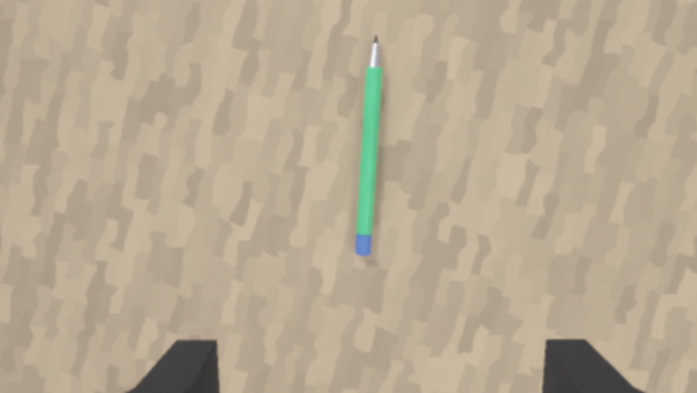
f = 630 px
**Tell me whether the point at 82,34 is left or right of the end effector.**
left

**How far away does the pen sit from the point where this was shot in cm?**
39.0 centimetres

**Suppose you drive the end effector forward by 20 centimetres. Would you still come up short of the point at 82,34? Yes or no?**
yes

